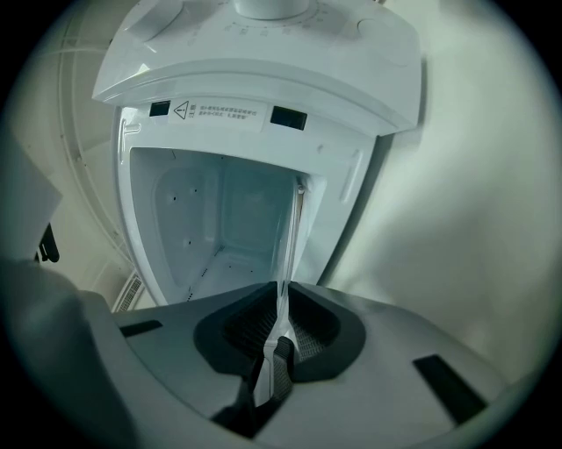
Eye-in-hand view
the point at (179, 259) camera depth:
8 in.
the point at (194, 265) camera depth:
10 in.
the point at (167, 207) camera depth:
6 in.
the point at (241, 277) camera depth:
13 in.
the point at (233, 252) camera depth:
16 in.
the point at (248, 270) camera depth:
14 in.
